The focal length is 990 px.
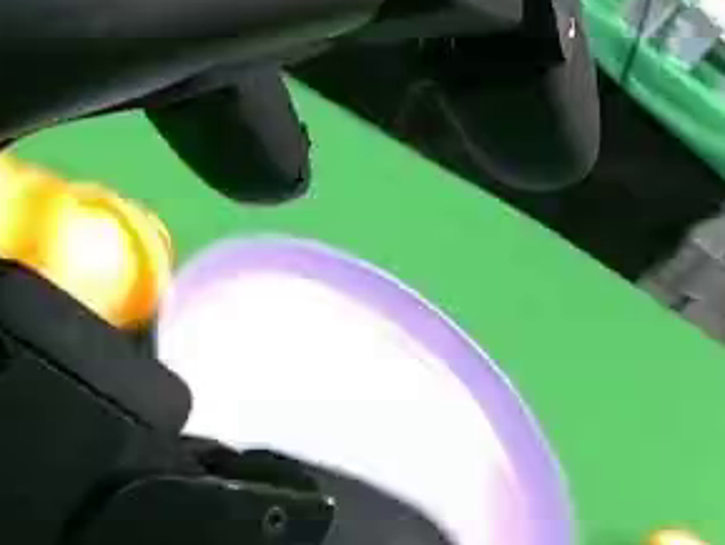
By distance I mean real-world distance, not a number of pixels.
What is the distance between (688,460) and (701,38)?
60.6 centimetres

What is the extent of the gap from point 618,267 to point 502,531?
0.778 m

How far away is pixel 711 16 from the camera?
3.383ft

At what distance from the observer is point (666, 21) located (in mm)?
1027

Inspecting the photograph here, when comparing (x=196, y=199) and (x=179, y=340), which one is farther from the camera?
(x=196, y=199)

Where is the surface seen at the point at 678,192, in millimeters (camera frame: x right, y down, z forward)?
(352, -90, 1088)

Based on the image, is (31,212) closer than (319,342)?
Yes

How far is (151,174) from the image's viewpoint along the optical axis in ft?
1.544

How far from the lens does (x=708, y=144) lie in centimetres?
104.1

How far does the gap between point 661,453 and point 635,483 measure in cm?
5.5

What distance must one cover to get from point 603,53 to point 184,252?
0.692 m

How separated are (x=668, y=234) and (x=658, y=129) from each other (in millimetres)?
136

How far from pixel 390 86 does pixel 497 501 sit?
2.216 feet

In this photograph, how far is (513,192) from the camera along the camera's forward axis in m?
1.105

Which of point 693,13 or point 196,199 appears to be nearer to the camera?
point 196,199

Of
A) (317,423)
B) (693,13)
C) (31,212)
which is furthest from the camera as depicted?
(693,13)

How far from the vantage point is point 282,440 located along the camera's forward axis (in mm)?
385

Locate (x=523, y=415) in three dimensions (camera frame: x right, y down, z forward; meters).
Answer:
(0.075, 0.067, 0.461)

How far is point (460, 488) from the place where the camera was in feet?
1.404

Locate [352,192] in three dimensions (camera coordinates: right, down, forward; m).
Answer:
(-0.005, -0.047, 0.580)

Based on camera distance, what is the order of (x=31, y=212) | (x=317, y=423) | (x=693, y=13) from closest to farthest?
1. (x=31, y=212)
2. (x=317, y=423)
3. (x=693, y=13)

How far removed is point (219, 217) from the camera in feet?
1.568

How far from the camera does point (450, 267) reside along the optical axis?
58.5cm
